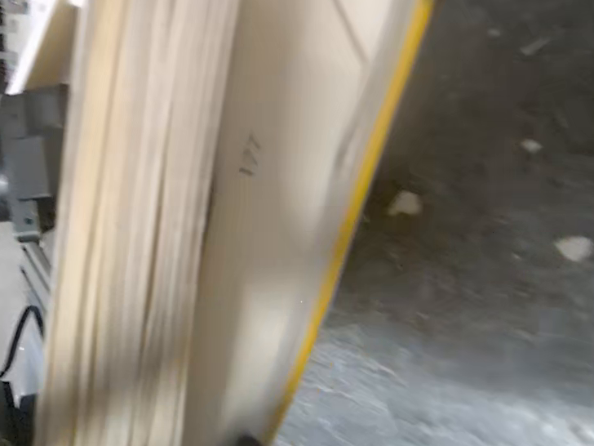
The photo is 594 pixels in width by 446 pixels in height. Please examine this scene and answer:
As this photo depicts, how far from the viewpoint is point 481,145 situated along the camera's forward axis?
0.195 meters

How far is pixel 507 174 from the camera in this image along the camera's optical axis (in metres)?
0.191

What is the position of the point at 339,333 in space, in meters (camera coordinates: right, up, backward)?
(0.014, -0.041, -0.248)

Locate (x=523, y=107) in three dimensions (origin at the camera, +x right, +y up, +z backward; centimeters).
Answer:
(6.1, 3.3, -18.5)

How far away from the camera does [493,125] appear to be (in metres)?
0.192

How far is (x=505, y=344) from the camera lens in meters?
0.197

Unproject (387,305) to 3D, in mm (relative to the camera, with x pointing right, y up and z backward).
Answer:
(29, -27, -228)

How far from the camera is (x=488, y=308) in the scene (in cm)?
19.9

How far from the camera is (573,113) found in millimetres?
176

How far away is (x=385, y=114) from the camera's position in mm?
94

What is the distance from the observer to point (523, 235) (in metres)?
0.189

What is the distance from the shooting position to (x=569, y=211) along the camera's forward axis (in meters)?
0.180

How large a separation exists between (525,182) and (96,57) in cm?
14.2
